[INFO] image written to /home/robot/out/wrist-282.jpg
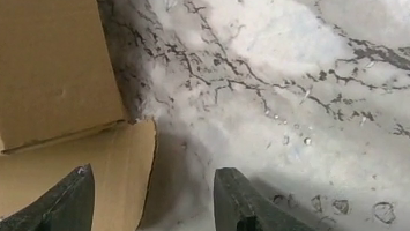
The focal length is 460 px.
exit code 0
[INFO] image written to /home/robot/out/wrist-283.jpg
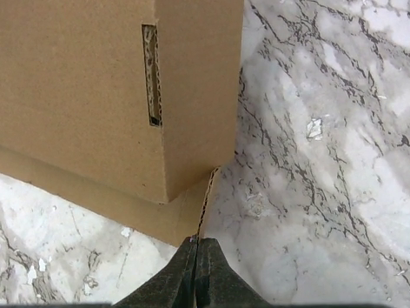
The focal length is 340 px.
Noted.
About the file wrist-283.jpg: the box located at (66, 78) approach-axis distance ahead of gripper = 3.3 cm.
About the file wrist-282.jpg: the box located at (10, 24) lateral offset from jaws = 5.1 cm left.
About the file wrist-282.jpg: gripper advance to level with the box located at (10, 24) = 4.9 cm.
